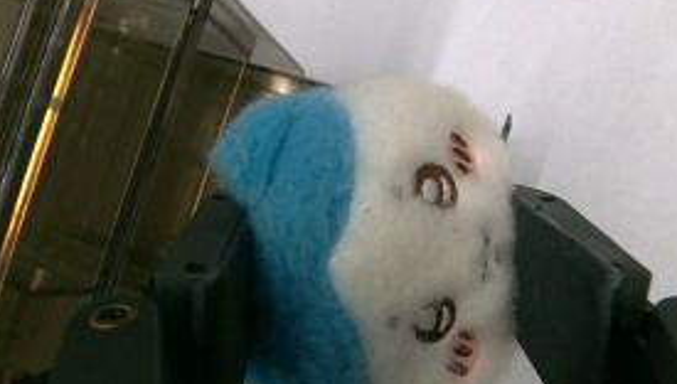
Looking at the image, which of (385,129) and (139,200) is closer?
(385,129)

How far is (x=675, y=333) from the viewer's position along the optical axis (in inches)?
2.43

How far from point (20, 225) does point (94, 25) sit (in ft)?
0.14

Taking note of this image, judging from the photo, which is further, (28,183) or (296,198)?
(28,183)

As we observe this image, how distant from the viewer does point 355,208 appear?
0.236 feet

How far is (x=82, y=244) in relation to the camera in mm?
120

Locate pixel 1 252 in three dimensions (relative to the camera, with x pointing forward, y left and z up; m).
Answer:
(0.102, 0.064, -0.012)

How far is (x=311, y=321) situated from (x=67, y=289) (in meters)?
0.07

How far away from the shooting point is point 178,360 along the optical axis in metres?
0.07

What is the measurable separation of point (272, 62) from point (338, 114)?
9.9cm

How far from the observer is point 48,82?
0.10 m

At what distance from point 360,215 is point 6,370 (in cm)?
8.7

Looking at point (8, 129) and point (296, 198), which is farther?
point (8, 129)

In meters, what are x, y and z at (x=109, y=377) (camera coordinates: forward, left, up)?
(0.056, 0.024, -0.020)

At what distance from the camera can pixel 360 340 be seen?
72mm

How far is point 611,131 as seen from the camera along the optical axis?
6.61 inches

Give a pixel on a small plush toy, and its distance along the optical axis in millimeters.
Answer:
[377, 259], 71 millimeters

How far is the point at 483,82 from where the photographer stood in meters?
0.18
